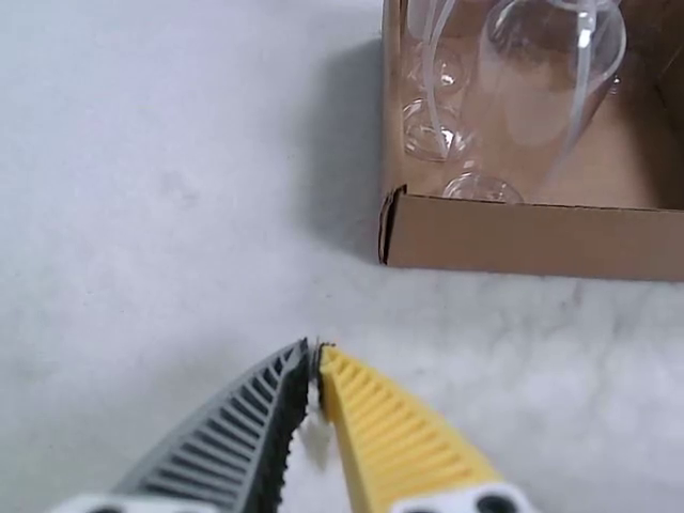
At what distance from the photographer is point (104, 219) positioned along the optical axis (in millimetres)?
214

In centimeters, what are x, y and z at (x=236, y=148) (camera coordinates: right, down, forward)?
(-5.2, -5.3, 23.3)

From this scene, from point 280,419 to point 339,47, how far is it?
0.22m

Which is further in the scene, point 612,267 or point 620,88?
point 620,88

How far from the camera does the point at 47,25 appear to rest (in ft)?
0.92

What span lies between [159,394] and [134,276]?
0.171 feet

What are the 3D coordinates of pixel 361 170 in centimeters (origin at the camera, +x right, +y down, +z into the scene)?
(0.8, -4.1, 22.4)

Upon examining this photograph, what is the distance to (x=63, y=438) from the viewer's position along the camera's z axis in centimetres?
17.0

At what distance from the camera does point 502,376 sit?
181 millimetres

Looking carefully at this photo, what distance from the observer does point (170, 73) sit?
0.26 m

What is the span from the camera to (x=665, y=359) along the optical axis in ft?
0.60

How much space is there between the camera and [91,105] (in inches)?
9.76

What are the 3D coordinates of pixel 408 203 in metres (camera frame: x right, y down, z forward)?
(0.023, -0.019, 0.169)

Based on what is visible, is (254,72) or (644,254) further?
(254,72)

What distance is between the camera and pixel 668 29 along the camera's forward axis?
255 millimetres

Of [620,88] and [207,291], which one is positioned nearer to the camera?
[207,291]

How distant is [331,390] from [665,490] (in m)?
0.13

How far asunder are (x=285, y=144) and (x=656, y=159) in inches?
7.19

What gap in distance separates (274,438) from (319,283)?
107 mm

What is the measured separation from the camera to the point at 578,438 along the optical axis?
17.0 centimetres

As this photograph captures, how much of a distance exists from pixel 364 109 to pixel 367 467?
19.0cm
